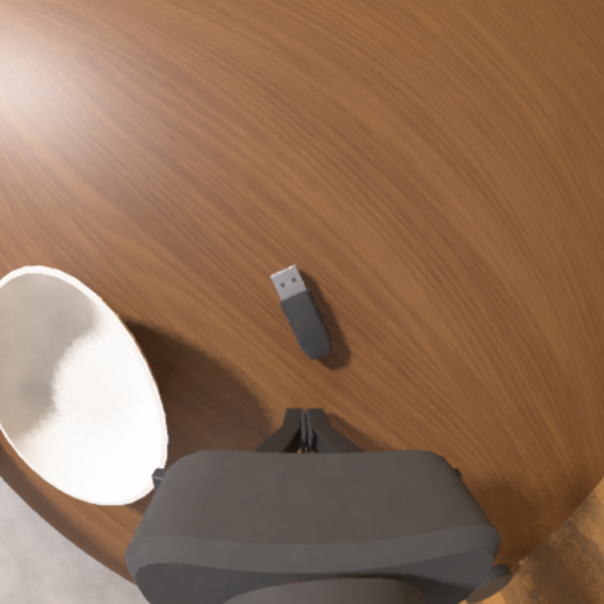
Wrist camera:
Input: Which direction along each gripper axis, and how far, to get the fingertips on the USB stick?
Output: Relative to the gripper's fingertips, the USB stick is positioned 0.2 centimeters left, 5.4 centimeters up and 0.4 centimeters back.
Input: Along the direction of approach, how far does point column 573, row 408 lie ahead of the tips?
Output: In the gripper's forward direction, the gap from the tips to point column 573, row 408 measures 0.5 centimeters.
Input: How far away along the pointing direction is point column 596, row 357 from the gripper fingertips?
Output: To be level with point column 596, row 357, the gripper must still advance 0.5 centimeters.
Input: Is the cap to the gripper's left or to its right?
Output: The cap lies to the gripper's right.
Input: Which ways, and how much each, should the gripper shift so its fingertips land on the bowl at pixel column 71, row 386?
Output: Relative to the gripper's fingertips, the bowl is positioned 13.6 centimeters left, 1.1 centimeters up and 0.0 centimeters back.
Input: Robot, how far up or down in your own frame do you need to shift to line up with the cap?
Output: In the gripper's frame, the cap sits relative to its pointing line, up or down, at 23.3 centimeters down.
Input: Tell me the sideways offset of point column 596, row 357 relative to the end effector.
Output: With respect to the gripper tips, the lateral displacement of point column 596, row 357 is 22.9 centimeters right.
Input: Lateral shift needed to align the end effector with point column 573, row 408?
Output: The horizontal offset in the image from the tool tip to point column 573, row 408 is 21.4 centimeters right.
